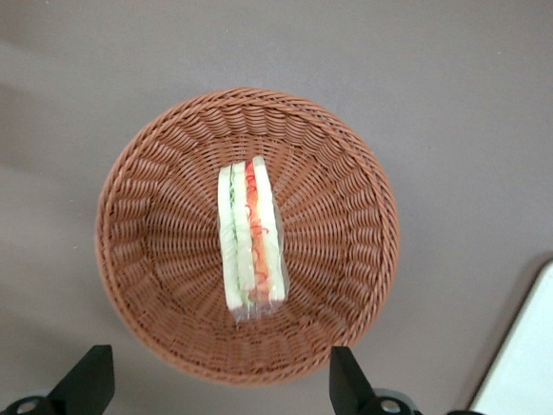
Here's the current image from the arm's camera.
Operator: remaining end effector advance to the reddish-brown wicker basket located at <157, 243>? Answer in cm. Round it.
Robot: ~24 centimeters.
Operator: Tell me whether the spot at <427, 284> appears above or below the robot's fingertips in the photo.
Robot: Above.
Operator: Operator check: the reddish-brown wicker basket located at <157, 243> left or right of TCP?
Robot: Left.
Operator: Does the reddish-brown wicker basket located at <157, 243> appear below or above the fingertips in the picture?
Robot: Above.
